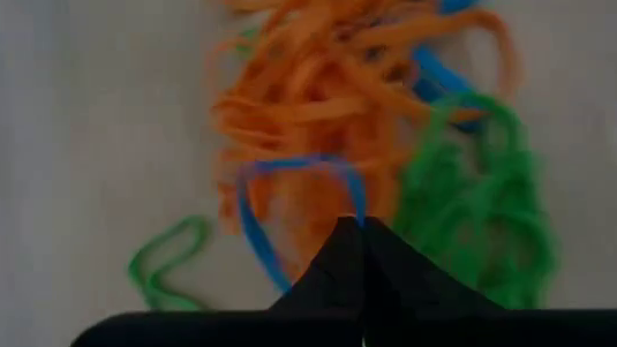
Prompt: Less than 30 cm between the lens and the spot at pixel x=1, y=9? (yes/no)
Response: Yes.

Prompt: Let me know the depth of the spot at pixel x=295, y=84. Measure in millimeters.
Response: 136 mm.

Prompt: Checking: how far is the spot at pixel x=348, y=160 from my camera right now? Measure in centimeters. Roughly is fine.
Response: 14 cm.

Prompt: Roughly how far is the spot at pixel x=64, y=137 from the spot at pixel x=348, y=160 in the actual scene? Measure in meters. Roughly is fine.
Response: 0.14 m.

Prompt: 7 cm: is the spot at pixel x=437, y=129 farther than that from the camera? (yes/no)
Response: Yes.

